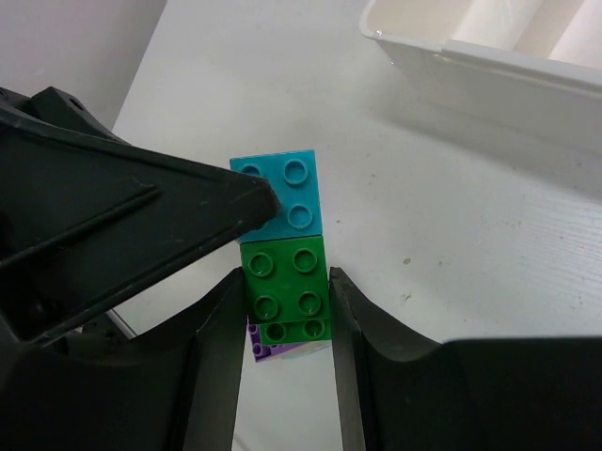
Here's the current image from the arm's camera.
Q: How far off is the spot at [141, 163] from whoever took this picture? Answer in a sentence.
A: Measured from the camera, the spot at [141, 163] is 10.9 centimetres away.
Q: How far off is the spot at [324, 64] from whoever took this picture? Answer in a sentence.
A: Measured from the camera, the spot at [324, 64] is 37.1 centimetres away.
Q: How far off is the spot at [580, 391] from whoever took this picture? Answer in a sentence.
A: Measured from the camera, the spot at [580, 391] is 3.1 centimetres away.
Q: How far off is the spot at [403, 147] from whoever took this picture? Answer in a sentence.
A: Measured from the camera, the spot at [403, 147] is 30.4 centimetres away.
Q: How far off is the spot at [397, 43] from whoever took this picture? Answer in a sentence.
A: Measured from the camera, the spot at [397, 43] is 22.2 centimetres away.
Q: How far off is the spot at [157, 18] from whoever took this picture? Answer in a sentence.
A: Measured from the camera, the spot at [157, 18] is 63.6 centimetres away.
